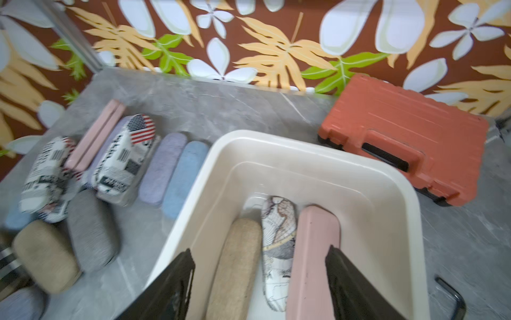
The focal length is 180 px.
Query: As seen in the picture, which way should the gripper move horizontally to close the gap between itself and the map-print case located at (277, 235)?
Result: right
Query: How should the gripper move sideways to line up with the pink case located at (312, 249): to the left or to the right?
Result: right
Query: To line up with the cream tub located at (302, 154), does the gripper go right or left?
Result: right
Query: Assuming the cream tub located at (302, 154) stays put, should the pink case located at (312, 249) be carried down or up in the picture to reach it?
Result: up
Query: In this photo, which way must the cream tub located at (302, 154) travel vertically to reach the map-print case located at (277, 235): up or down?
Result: down
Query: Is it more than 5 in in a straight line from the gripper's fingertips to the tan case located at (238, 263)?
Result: yes
